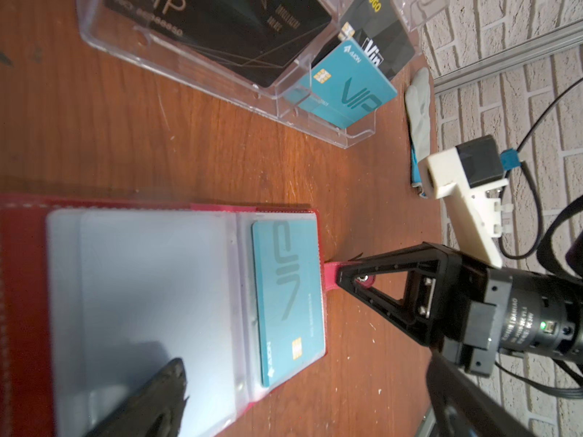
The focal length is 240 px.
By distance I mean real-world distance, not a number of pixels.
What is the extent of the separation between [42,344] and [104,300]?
0.059ft

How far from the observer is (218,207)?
5.15 inches

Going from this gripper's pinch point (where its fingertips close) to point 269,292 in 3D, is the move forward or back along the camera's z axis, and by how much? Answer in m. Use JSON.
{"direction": "forward", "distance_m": 0.043}

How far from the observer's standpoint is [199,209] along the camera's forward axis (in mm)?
123

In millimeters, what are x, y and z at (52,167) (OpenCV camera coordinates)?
(-79, -16, 88)

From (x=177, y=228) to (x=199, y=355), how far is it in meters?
0.05

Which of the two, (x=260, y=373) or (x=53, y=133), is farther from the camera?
(x=260, y=373)

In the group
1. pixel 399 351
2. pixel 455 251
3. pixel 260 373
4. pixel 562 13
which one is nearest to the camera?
pixel 260 373

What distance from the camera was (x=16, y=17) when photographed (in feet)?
0.28

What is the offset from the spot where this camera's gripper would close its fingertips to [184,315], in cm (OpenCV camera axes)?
(-4.9, -1.7, 0.9)

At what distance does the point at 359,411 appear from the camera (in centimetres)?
22.6

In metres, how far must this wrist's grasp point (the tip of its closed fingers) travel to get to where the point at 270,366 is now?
0.05

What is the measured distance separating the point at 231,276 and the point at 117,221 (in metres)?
0.05

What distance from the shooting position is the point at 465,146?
0.17 m

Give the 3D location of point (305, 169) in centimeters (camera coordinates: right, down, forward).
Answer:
(1.2, -3.5, 19.2)

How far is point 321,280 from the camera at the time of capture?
185 millimetres

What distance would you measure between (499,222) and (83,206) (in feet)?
0.80

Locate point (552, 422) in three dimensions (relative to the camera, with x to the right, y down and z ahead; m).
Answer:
(0.552, 0.402, 0.461)

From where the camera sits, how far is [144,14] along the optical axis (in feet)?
0.35

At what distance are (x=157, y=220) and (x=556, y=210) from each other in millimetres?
757

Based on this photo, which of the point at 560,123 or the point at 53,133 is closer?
the point at 53,133

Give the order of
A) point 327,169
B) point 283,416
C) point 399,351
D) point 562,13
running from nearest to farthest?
point 283,416 → point 327,169 → point 399,351 → point 562,13

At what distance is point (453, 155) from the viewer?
6.65 inches

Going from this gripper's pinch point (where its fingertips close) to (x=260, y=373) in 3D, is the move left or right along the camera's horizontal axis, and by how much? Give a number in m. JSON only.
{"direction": "left", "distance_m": 0.022}

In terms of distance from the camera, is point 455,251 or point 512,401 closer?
point 455,251

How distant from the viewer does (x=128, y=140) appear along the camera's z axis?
0.10 m

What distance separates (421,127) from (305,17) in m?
0.39
